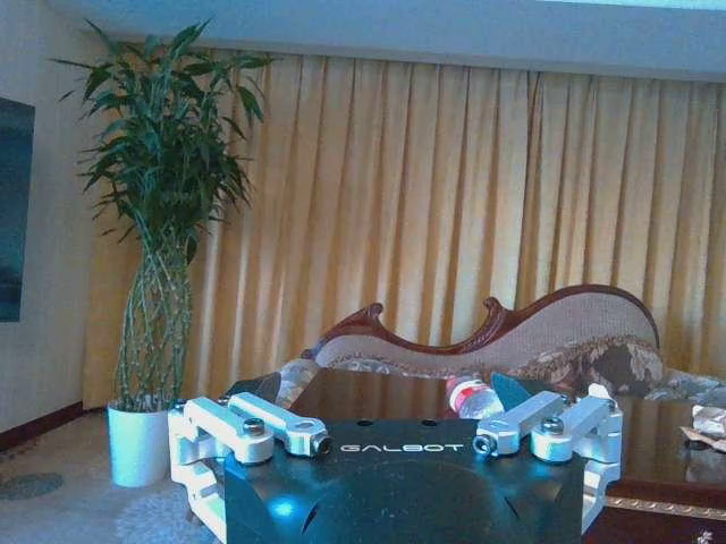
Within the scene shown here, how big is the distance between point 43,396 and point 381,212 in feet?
7.179

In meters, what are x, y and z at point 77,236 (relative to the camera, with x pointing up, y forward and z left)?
(0.242, 2.621, 1.699)

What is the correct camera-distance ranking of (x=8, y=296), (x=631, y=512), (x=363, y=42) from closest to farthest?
(x=631, y=512)
(x=8, y=296)
(x=363, y=42)

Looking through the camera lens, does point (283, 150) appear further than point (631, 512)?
Yes

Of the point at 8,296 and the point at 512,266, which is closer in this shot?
the point at 8,296

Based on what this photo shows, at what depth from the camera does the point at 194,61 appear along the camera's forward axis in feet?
8.751

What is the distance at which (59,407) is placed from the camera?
2608mm

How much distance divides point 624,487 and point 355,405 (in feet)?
1.322

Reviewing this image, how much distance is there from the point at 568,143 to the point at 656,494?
2559 mm

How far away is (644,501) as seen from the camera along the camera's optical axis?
1.862 ft

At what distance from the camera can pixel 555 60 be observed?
2.498 m

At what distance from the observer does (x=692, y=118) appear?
2678 mm

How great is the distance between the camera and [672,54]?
7.593ft

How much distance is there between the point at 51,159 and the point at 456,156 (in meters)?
2.265

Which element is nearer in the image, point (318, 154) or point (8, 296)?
point (8, 296)

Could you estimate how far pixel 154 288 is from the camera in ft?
6.975

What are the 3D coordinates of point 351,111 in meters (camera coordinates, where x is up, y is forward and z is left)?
(1.017, 2.736, 0.087)

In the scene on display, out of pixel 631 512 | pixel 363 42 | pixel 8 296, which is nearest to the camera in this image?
pixel 631 512

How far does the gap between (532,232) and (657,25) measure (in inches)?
45.76

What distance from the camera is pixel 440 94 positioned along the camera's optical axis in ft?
8.890

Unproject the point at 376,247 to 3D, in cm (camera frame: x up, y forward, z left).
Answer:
(18.0, 272.6, -6.6)

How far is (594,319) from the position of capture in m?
2.087

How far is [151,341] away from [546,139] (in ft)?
8.140
